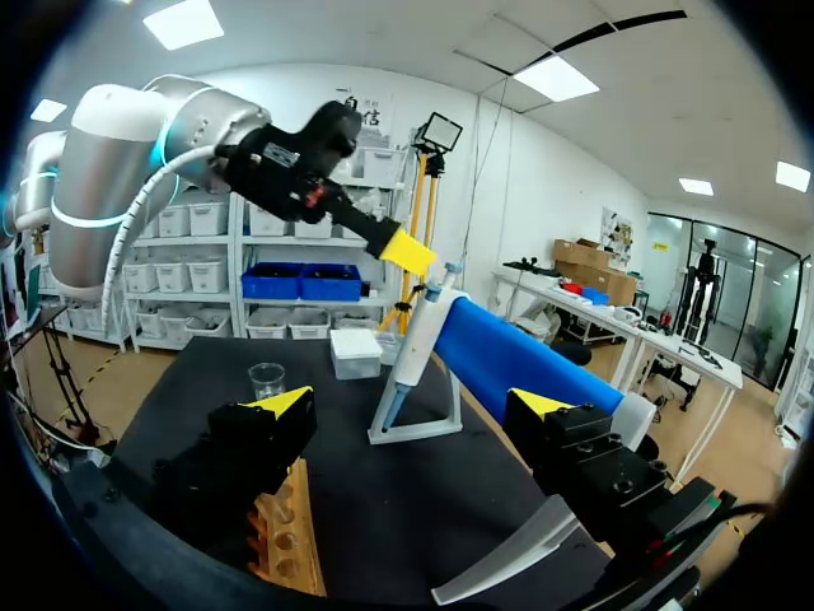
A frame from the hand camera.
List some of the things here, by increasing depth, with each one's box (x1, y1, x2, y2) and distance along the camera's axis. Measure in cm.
1. blue roll: [435, 298, 623, 424], 21.5 cm
2. white storage bin: [331, 328, 383, 381], 55.7 cm
3. white storage bin: [188, 202, 228, 235], 140.0 cm
4. white desk: [490, 270, 640, 388], 144.7 cm
5. white storage bin: [248, 204, 286, 235], 149.5 cm
6. white storage bin: [188, 258, 228, 293], 152.1 cm
7. blue storage bin: [242, 262, 304, 299], 158.6 cm
8. white storage bin: [294, 214, 332, 239], 162.9 cm
9. white storage bin: [186, 308, 231, 337], 164.6 cm
10. blue storage bin: [583, 288, 609, 306], 166.7 cm
11. blue storage bin: [300, 263, 361, 302], 171.9 cm
12. white storage bin: [247, 308, 291, 339], 184.4 cm
13. white storage bin: [289, 308, 331, 340], 200.6 cm
14. cardboard box: [555, 261, 637, 306], 245.8 cm
15. cardboard box: [553, 239, 610, 269], 276.0 cm

